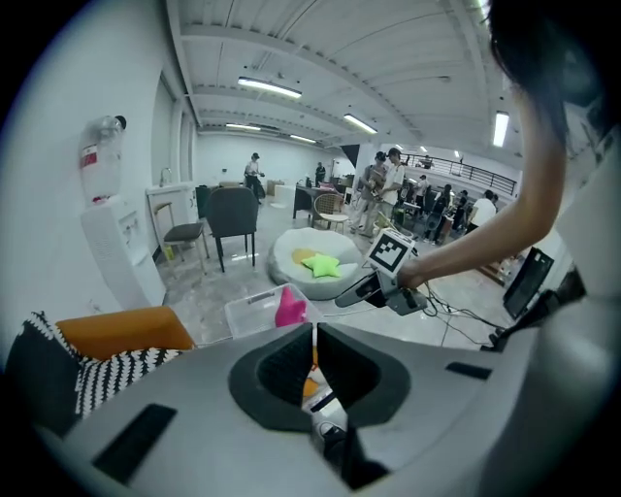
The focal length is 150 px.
distance camera to the surface at x=415, y=233 = 3.6 m
nearer of the surface at x=368, y=220 and the surface at x=306, y=115 = The surface at x=368, y=220
nearer item, the surface at x=388, y=185 vs the surface at x=311, y=205 = The surface at x=388, y=185
sensor-to-surface at x=319, y=215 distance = 2.1 m
